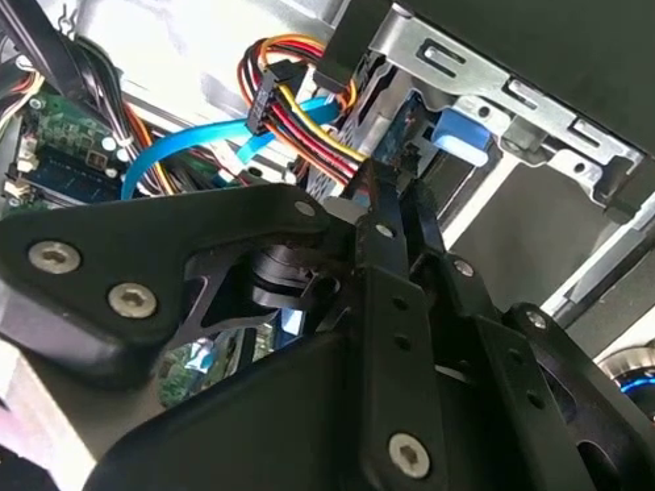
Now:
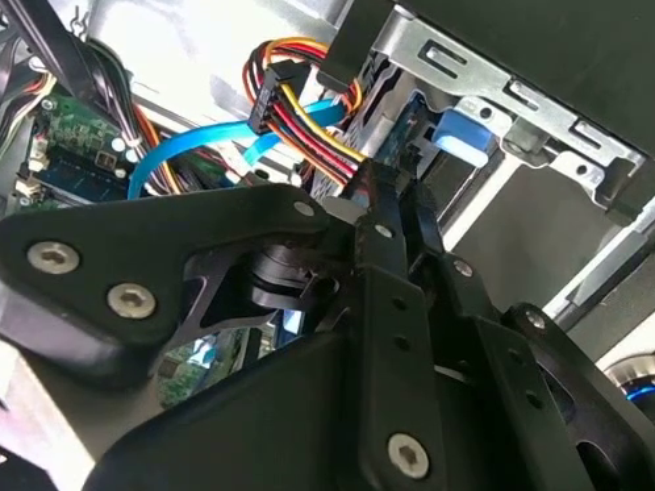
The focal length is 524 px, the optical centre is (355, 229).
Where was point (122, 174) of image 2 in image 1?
[114, 173]
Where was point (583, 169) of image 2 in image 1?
[581, 167]
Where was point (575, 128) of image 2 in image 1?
[574, 126]
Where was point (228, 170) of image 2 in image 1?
[221, 169]
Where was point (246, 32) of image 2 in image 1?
[237, 30]
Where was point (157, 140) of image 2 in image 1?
[148, 139]
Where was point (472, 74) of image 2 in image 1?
[471, 73]
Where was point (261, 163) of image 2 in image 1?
[254, 161]
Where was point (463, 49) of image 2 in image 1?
[462, 48]
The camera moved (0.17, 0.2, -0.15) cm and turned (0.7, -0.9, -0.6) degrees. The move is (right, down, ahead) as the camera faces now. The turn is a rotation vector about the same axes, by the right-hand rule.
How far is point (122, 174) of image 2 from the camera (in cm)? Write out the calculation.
In image 1: (114, 173)
Lens distortion: small
With the camera's turn undone = (114, 173) rotated by (-0.7, 0.9, 0.6) degrees = (125, 177)
Disparity in x = 125 - 122 = 3 px, too small to triangulate
Depth by eye ≈ 30.6 cm
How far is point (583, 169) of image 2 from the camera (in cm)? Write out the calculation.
In image 1: (581, 167)
Lens distortion: small
With the camera's turn undone = (581, 167) rotated by (-0.7, 0.9, 0.6) degrees = (591, 175)
Disparity in x = 591 - 583 = 8 px, too small to triangulate
Depth by eye ≈ 15.7 cm
